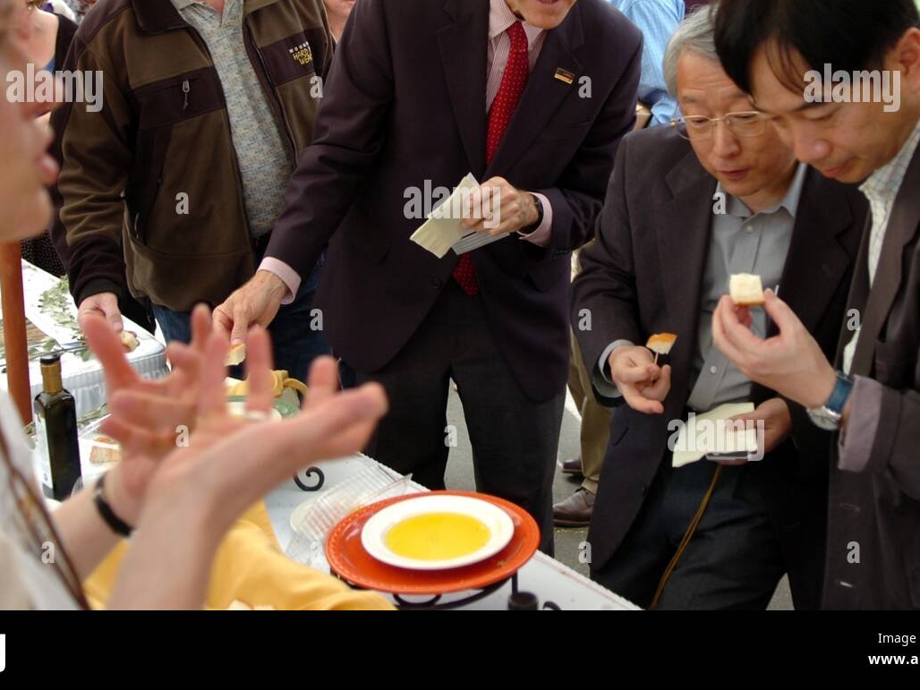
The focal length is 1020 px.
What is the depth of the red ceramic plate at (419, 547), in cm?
172.1
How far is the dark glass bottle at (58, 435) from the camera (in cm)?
216.2
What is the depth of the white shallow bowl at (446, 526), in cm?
183.8
